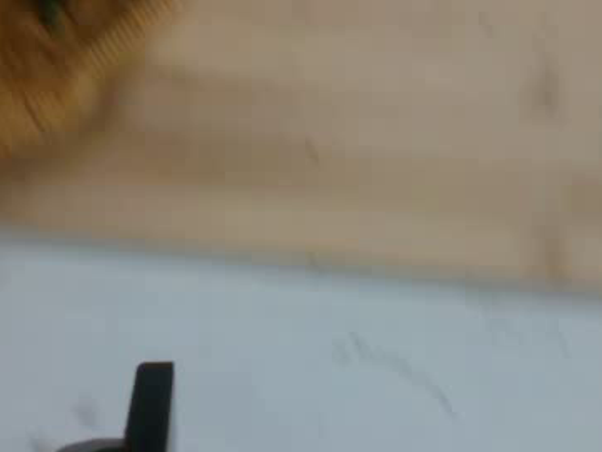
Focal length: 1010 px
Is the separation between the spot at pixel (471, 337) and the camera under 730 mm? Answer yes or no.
Yes

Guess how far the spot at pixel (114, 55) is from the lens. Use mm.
366 mm

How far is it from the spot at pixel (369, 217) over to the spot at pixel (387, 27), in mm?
89 mm

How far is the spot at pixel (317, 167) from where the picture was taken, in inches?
17.5 in

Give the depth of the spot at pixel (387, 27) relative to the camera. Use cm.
46.2 cm

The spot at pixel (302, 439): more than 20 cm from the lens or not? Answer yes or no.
Yes

